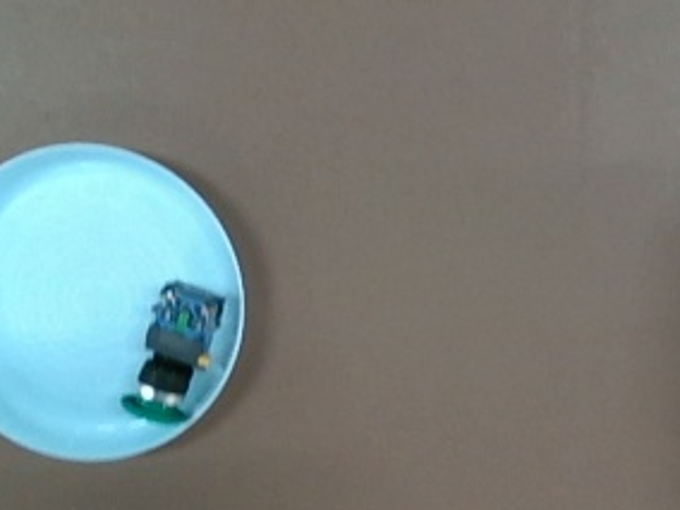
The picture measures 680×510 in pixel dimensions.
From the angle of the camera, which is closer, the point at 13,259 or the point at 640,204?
the point at 640,204

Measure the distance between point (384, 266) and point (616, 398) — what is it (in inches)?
6.30

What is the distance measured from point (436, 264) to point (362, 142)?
0.275 ft

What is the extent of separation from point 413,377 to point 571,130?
0.568ft

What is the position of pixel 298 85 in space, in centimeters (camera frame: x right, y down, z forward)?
(-2.3, -9.9, 54.6)

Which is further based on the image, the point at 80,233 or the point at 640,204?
the point at 80,233

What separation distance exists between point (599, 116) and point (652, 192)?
55 mm

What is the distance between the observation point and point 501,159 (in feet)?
1.763

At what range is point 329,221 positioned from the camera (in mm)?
551

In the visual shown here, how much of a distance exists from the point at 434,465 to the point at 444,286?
0.110 m

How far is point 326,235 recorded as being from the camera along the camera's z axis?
1.812 ft

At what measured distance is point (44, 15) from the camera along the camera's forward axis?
55.9 centimetres

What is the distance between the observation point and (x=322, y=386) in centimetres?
56.0

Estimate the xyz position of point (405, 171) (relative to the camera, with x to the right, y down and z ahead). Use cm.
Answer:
(4.0, -4.9, 54.4)

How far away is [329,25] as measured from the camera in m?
0.541

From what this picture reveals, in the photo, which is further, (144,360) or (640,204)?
(144,360)

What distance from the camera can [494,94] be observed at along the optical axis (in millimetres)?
535

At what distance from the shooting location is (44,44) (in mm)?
560

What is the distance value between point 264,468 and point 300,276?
4.69 inches

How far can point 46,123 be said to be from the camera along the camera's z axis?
0.564 meters

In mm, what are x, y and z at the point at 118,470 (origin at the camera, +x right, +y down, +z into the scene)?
(-133, 131, 578)
